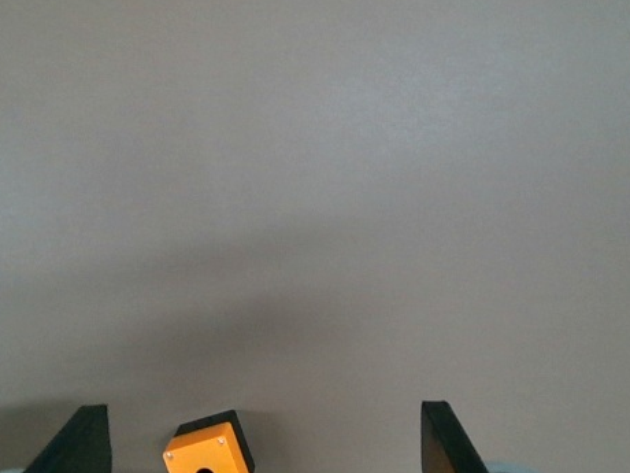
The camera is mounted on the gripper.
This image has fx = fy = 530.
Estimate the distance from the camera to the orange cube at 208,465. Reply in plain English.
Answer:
Looks like 57.6 cm.
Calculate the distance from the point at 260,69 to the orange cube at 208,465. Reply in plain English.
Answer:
I'd say 43.3 cm.
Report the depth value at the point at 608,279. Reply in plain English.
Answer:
It's 59.0 cm away.
